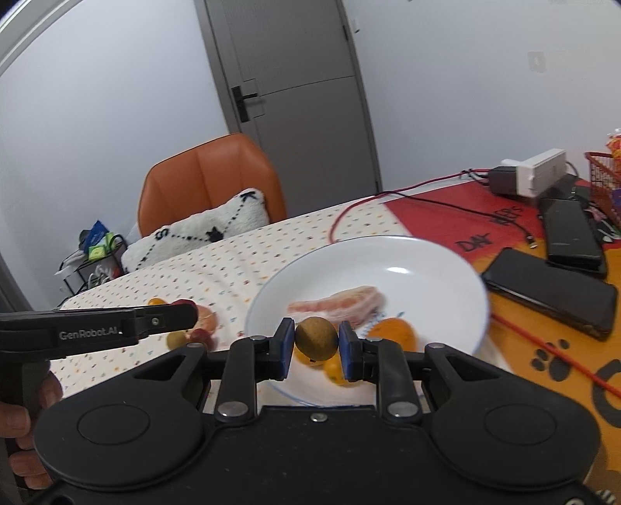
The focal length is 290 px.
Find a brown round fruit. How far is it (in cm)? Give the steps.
Location: (316, 340)
Opposite edges: (316, 317), (316, 362)
Apparent size = 362 - 317 = 45 px
True size ≈ 2.1 cm
Distance from the camera = focal length · true size / apparent size = 290 · 2.1 / 45 = 13.5 cm
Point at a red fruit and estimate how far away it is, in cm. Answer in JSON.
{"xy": [202, 333], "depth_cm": 27.2}
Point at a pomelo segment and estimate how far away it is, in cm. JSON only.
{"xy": [337, 305], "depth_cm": 25.5}
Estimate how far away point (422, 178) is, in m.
1.32
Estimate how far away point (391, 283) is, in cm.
28.9
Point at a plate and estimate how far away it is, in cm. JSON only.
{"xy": [427, 264], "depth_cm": 27.4}
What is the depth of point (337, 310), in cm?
25.0
